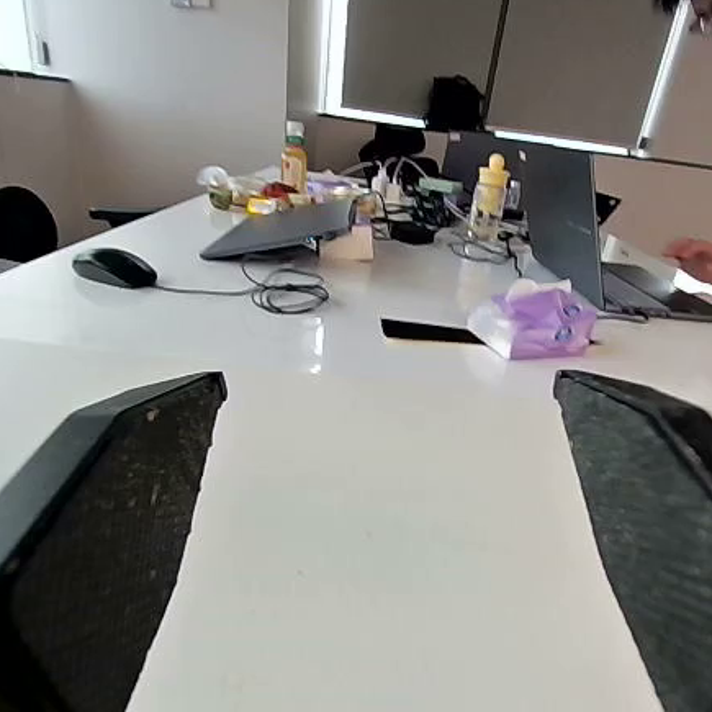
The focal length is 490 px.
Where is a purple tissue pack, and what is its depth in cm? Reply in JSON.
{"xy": [537, 324], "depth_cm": 57.4}
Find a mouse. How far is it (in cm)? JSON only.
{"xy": [113, 269], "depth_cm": 62.6}
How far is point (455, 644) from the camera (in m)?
0.250
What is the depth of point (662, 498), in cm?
6.5
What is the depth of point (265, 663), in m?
0.228
